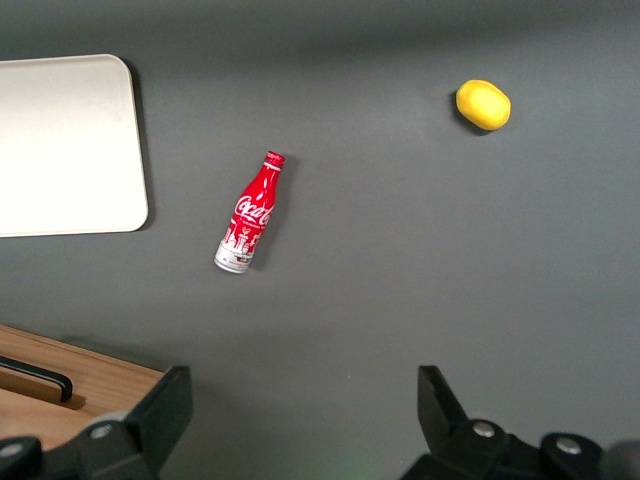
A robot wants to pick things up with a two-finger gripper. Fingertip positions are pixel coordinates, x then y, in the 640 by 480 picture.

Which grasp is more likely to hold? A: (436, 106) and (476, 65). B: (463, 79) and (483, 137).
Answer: B

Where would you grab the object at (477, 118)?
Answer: [[464, 127], [496, 84]]

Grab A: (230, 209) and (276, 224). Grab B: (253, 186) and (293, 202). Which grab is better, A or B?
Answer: A

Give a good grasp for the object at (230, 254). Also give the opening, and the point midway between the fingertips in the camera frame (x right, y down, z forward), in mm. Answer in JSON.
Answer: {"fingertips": [[233, 202], [275, 222]], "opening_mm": 73, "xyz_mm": [-109, -43, 601]}

